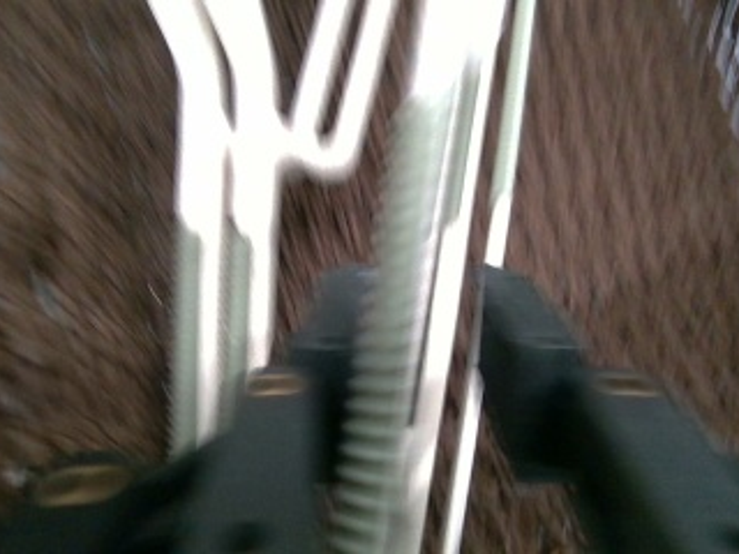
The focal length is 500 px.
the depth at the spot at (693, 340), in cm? 19.8 centimetres
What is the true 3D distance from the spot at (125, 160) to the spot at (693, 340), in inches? 9.0 inches
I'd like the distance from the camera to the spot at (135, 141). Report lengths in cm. 18.5 centimetres
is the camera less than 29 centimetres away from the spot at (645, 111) yes
